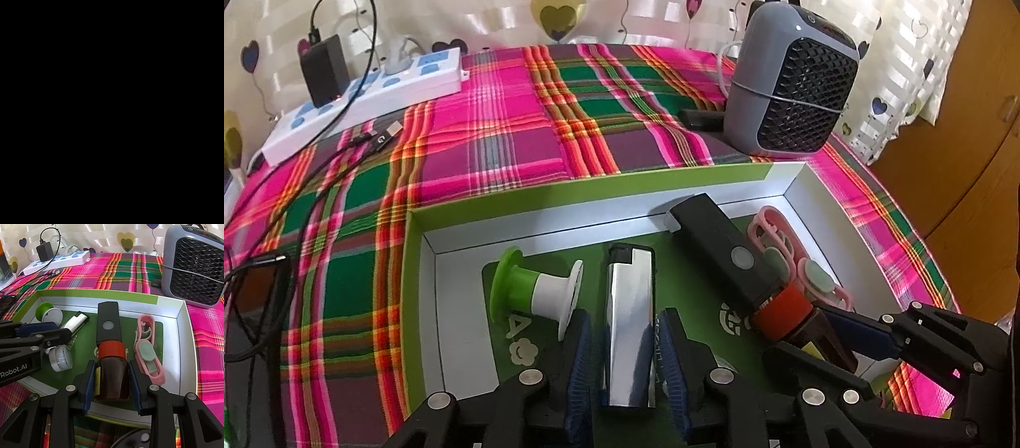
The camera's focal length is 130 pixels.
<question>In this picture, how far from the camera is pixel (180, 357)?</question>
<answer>About 13.3 cm from the camera.</answer>
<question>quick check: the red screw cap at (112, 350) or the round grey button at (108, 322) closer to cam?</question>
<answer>That would be the red screw cap.</answer>
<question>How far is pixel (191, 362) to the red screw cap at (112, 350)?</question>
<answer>I'd say 7.7 cm.</answer>
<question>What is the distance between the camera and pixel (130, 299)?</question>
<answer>Depth: 16.4 cm.</answer>
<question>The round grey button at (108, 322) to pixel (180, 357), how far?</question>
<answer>Around 9.6 cm, point to point.</answer>
